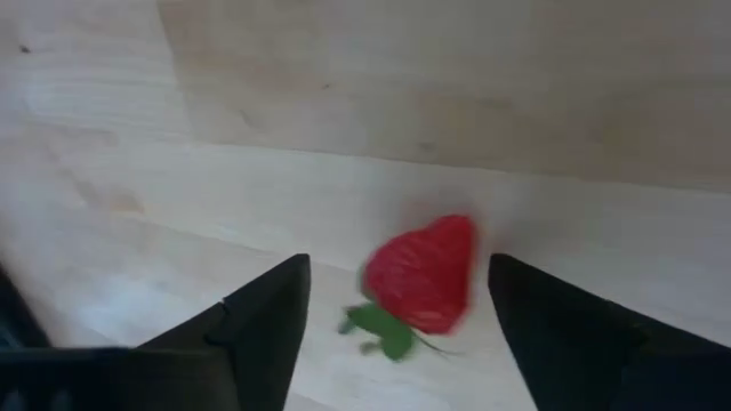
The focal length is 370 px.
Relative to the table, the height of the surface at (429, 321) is 0.03 m.
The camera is 0.10 m above the table.
